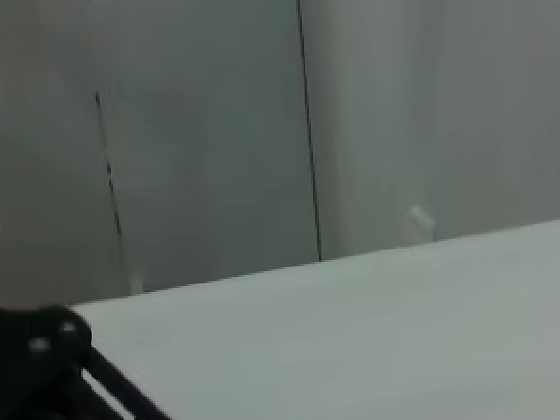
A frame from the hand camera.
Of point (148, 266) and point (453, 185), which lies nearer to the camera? point (453, 185)
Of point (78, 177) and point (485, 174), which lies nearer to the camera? point (485, 174)
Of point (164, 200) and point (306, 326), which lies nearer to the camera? point (306, 326)
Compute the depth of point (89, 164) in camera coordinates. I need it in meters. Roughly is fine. 1.8
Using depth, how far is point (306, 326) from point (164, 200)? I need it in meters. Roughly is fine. 1.2
